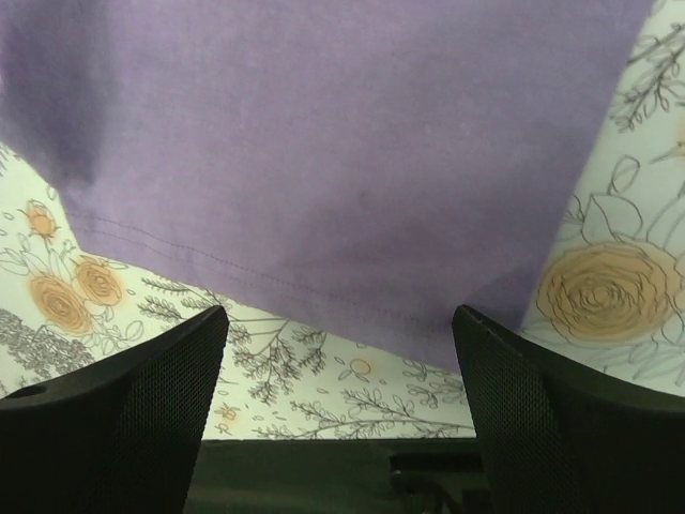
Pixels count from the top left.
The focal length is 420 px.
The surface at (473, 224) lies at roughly 13 centimeters from the camera.
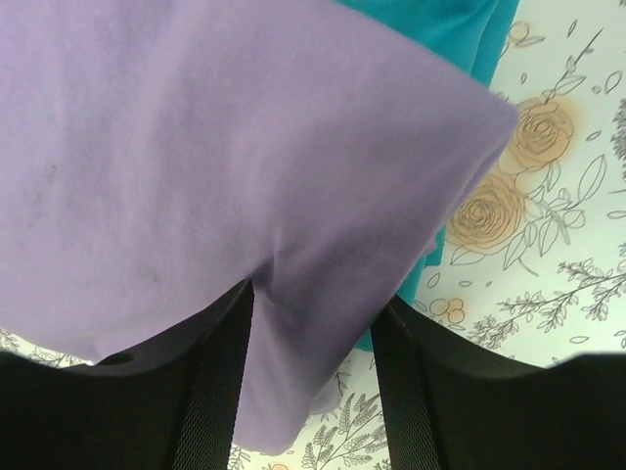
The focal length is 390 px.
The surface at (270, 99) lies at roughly 13 centimeters from the camera.
